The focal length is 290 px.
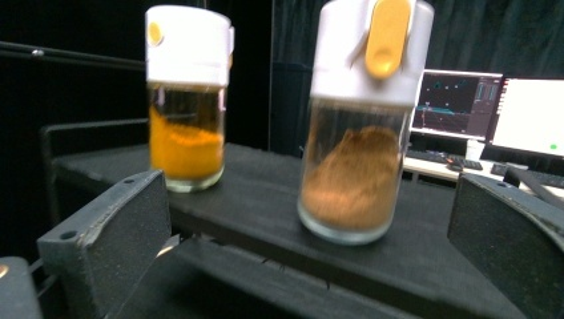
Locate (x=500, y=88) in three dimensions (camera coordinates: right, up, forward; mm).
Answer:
(1038, 336, 1359)

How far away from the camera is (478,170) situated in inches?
49.21

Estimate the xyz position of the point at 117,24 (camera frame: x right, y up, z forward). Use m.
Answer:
(-0.569, 0.468, 0.996)

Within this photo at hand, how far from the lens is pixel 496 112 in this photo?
1.367 meters

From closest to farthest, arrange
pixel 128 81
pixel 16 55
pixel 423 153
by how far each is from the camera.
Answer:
1. pixel 16 55
2. pixel 128 81
3. pixel 423 153

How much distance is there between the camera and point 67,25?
864 mm

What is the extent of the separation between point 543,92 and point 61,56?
1.838 m

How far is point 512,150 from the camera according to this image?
1.338m

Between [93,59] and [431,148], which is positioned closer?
[93,59]

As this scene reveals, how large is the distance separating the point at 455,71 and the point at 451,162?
19.49 inches

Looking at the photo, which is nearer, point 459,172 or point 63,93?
point 63,93

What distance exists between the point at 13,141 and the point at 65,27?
0.366 meters

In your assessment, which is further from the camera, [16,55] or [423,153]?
[423,153]

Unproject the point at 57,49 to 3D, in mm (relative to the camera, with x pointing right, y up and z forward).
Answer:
(-665, 325, 852)

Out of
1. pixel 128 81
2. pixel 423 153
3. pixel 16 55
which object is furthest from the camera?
pixel 423 153

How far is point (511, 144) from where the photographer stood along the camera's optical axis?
1.332 m

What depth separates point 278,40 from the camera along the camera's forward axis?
2.195m

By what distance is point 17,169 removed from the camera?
0.829 meters

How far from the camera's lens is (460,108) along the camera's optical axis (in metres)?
1.465

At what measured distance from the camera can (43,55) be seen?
812 mm

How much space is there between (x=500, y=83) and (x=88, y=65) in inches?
67.64

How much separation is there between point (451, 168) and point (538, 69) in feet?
2.364

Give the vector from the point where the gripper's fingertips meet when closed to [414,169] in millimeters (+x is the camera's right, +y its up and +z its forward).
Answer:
(575, -39, 1156)

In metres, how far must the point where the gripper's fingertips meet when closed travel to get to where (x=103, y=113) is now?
1.109

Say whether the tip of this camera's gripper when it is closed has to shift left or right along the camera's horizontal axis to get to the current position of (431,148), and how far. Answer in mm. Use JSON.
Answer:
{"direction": "right", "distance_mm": 825}

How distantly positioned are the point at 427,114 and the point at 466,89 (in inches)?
8.32
